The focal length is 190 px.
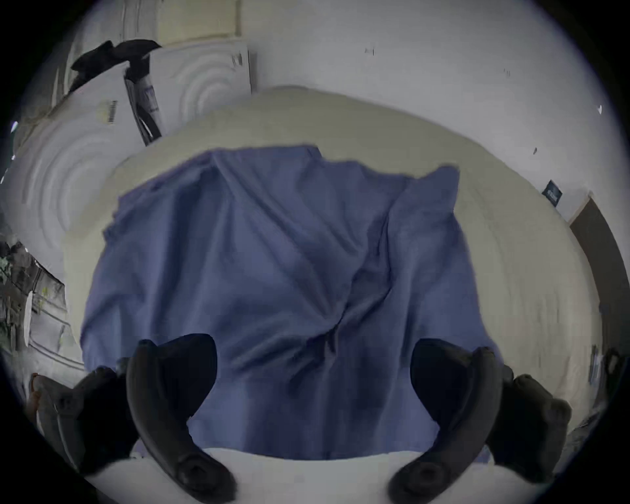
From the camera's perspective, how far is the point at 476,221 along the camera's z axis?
19.0cm

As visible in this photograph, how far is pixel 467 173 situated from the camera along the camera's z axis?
10.47 inches

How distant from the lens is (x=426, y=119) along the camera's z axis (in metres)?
0.53

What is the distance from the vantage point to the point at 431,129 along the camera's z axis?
1.378 ft

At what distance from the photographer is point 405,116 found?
46.3 cm

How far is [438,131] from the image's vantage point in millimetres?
436
